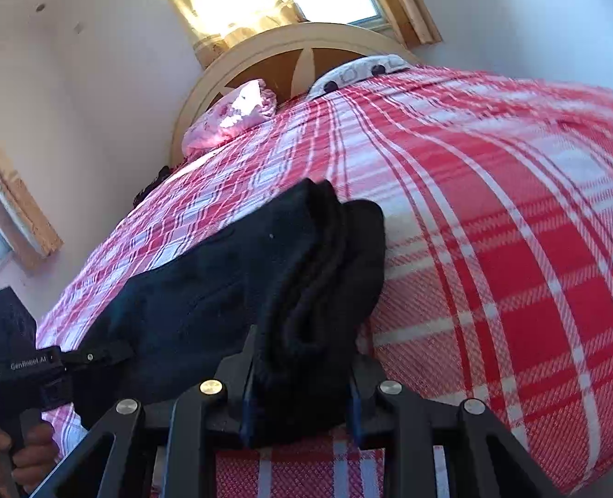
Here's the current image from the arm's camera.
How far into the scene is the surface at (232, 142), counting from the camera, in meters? 1.255 meters
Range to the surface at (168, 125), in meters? 1.791 meters
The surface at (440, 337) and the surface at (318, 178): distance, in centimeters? 24.9 centimeters
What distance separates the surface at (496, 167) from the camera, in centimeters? 17.7 centimeters
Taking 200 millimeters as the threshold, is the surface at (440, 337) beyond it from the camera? No
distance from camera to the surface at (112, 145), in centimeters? 182.0 centimeters
